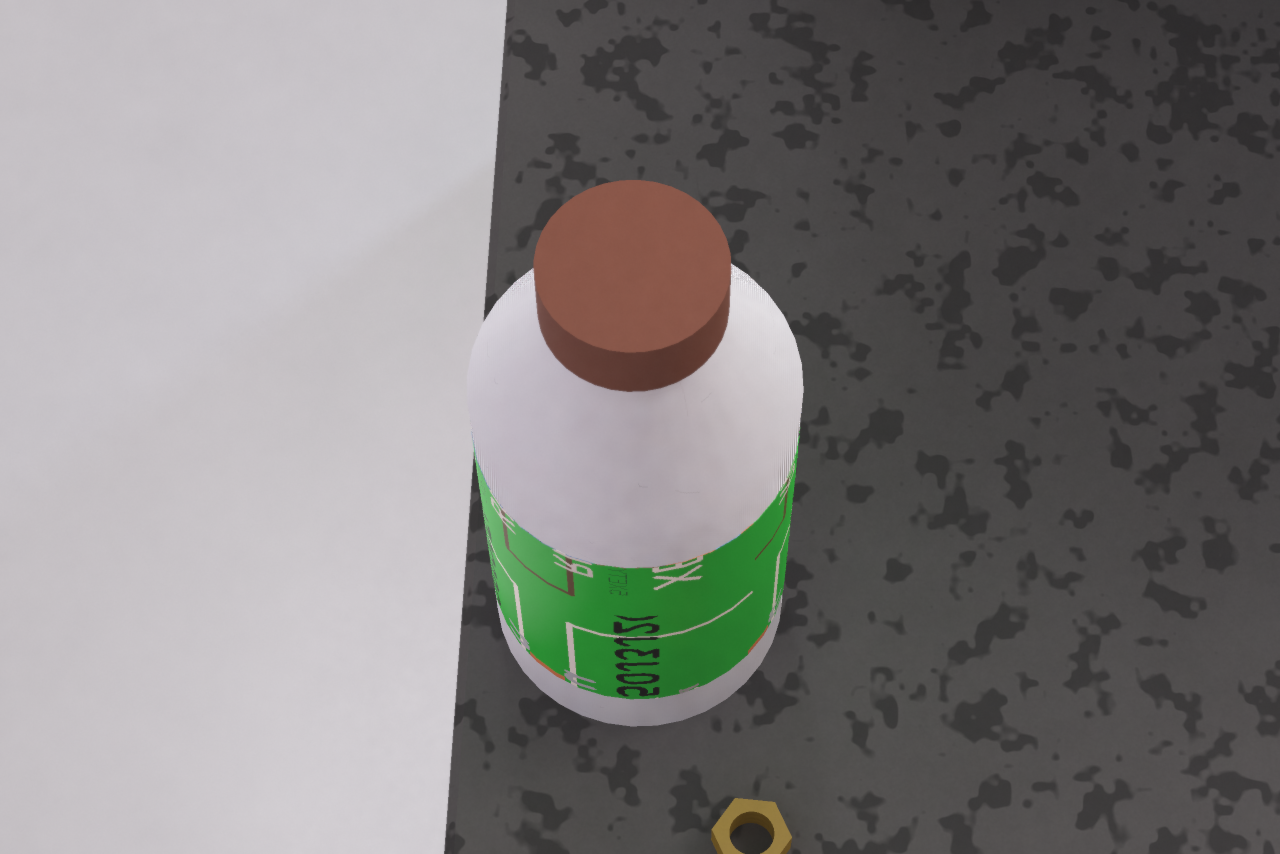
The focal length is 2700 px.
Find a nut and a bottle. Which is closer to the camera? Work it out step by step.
Nut: pixel (751, 814), depth ≈ 49.9 cm
Bottle: pixel (636, 458), depth ≈ 42.3 cm
Depths: 42.3 < 49.9
Closer: bottle
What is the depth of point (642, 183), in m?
0.415
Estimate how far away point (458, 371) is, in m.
1.459
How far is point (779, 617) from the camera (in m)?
0.519
